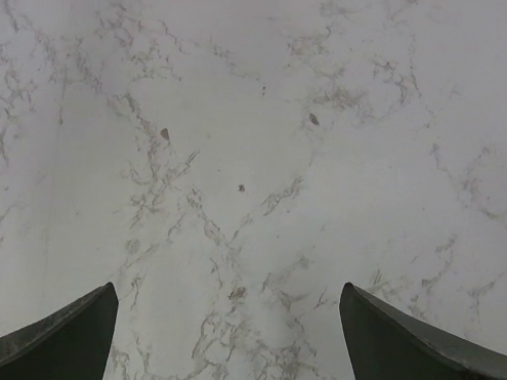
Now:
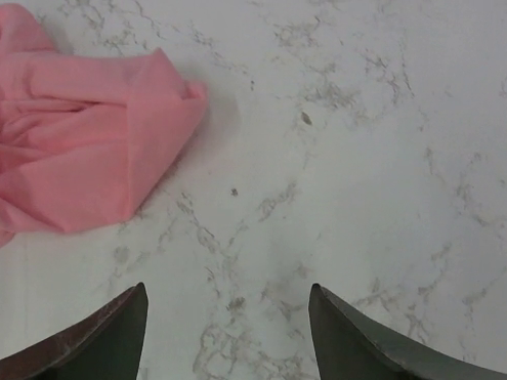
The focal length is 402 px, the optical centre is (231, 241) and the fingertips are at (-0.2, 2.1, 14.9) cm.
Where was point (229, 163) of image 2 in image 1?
[238, 161]
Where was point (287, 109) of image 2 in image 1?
[295, 111]
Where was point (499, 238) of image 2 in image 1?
out of view
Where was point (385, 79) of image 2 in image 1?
[393, 81]
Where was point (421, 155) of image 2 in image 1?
[427, 150]
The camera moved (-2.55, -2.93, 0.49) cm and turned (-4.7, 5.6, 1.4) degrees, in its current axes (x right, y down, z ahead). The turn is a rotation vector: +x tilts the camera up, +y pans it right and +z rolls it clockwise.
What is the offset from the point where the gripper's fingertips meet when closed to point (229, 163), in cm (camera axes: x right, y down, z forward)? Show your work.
Match in image 1: (238, 161)
Lens distortion: small
With the camera's turn undone = (238, 161) rotated by (4.7, -5.6, -1.4) degrees = (196, 126)
Shift in y = 126 - 163 = -37 px
Pixels from centre = 126 - 241 = -115 px
Depth = (focal length · move down - pixels from centre · move ahead) / shift = (402 · (-2.93) - (-115) · 0.49) / (-37) = (-1177.86 - (-56.35)) / (-37) = -1121.51 / (-37) = 30.3 cm
Right of the camera = (x - centre x) · depth / focal length = (229 - 231) · 30.3 / 402 = -0.2 cm
Down from the camera = (y - centre y) · depth / focal length = (163 - 241) · 30.3 / 402 = -5.9 cm
Offset = (right, down, depth) - fingertips = (-0.2, -5.9, 30.3) - (-0.2, 2.1, 14.9) = (0.0, -8.0, 15.4) cm
If I closed now, would that point be between the fingertips? no
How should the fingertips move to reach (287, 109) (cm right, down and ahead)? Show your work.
Match in image 1: (295, 111)
Lens distortion: small
With the camera's turn undone = (295, 111) rotated by (4.7, -5.6, -1.4) degrees = (253, 74)
Shift in y = 74 - 109 = -35 px
Pixels from centre = 74 - 241 = -167 px
Depth = (focal length · move down - pixels from centre · move ahead) / shift = (402 · (-2.93) - (-167) · 0.49) / (-35) = (-1177.86 - (-81.83)) / (-35) = -1096.03 / (-35) = 31.3 cm
Right of the camera = (x - centre x) · depth / focal length = (287 - 231) · 31.3 / 402 = 4.4 cm
Down from the camera = (y - centre y) · depth / focal length = (109 - 241) · 31.3 / 402 = -10.3 cm
Offset = (right, down, depth) - fingertips = (4.4, -10.3, 31.3) - (-0.2, 2.1, 14.9) = (4.6, -12.4, 16.4) cm
If I closed now, would that point be between the fingertips? no
